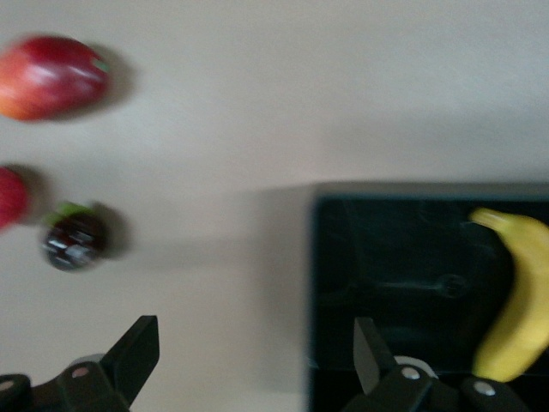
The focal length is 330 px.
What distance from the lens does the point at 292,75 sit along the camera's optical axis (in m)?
0.311

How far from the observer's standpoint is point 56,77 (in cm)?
27.2

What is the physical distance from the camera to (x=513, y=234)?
0.312m

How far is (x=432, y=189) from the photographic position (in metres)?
0.329

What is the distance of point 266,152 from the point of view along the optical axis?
1.083 feet

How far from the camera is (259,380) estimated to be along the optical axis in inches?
15.77

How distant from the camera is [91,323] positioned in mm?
393

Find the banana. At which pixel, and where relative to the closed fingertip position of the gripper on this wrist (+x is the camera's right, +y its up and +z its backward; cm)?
(515,305), offset (25.3, -3.6, -17.2)

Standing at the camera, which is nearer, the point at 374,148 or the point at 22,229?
the point at 374,148

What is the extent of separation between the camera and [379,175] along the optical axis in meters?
0.329

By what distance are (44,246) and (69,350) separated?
0.550ft

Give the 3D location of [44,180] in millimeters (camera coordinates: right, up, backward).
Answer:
(-248, 31, -351)

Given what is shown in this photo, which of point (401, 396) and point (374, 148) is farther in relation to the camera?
point (374, 148)

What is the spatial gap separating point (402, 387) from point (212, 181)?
276mm

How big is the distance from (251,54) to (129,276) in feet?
0.888

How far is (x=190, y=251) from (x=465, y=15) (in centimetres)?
34.7

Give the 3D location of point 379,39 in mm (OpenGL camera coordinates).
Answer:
(93, 154, -299)

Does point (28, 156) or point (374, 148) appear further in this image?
point (28, 156)
